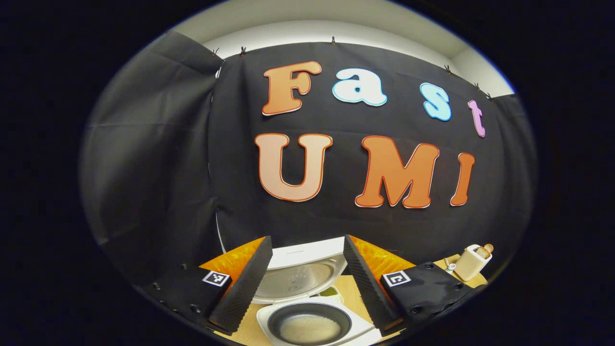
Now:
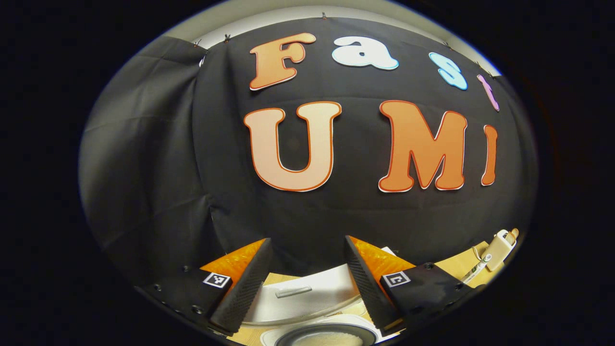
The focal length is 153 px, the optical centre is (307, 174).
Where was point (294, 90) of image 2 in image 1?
[298, 120]
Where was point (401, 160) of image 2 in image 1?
[374, 183]
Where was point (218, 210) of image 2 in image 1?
[223, 211]
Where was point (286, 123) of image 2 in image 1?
[289, 148]
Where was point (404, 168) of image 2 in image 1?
[376, 189]
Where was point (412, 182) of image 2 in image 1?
[382, 200]
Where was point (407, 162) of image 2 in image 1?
[379, 185]
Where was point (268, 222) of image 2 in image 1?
[265, 223]
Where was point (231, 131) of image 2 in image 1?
[242, 145]
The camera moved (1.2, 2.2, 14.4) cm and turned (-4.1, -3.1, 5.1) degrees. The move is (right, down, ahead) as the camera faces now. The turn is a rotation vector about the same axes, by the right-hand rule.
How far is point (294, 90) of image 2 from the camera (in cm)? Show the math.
In image 1: (298, 120)
Lens distortion: too large to triangulate
Depth by eye ≈ 41.2 cm
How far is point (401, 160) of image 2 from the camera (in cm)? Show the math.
In image 1: (374, 183)
Lens distortion: too large to triangulate
Depth by eye ≈ 38.5 cm
